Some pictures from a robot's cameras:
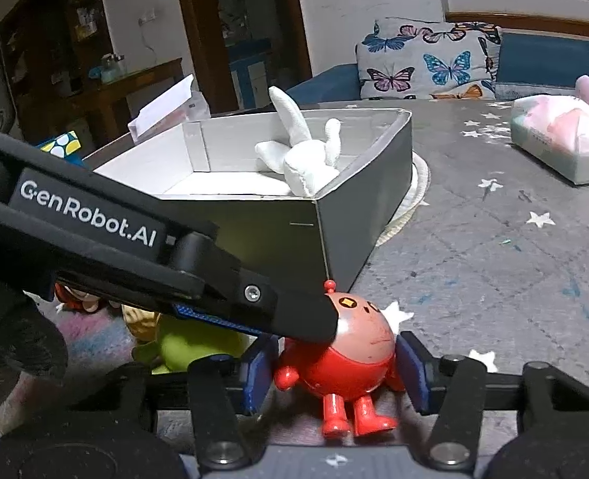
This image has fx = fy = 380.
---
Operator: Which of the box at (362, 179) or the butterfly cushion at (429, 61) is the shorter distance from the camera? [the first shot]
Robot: box
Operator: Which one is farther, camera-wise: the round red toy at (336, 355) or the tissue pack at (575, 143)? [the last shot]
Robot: tissue pack
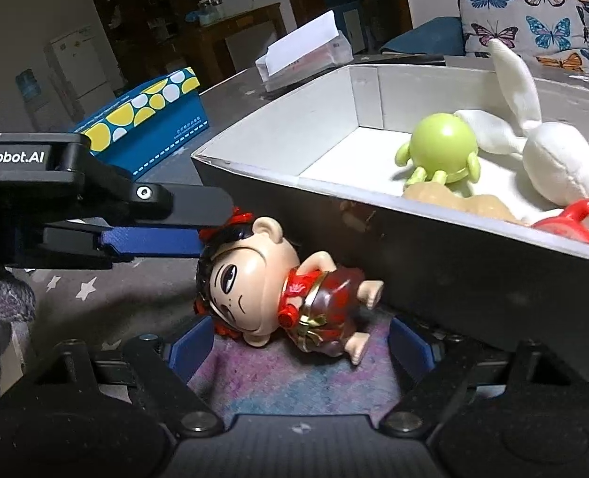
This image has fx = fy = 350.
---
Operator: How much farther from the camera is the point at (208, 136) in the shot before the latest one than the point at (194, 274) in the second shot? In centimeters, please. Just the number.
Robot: 20
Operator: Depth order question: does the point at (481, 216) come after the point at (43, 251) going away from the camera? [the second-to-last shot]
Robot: Yep.
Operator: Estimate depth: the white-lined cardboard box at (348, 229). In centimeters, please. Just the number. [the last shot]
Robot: 15
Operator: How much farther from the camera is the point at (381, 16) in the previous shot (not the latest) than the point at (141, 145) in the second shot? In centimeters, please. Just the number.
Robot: 140
